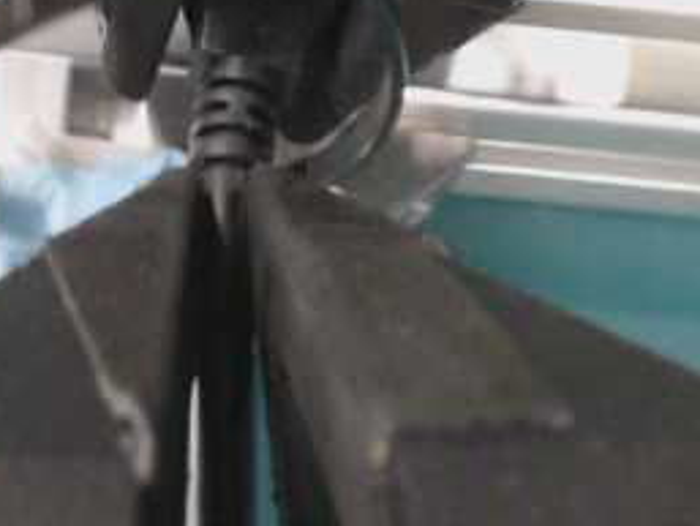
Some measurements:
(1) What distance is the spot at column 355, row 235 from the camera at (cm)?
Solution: I'd estimate 12.4cm.
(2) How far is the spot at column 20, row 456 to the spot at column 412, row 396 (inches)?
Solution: 0.8in or so.
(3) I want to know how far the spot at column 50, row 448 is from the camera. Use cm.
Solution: The spot at column 50, row 448 sits about 7.7cm away.
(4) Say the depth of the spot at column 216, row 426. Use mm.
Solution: Roughly 149mm.
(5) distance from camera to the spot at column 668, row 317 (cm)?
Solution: Close to 22.8cm.
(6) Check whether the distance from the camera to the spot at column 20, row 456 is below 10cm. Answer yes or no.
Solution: yes
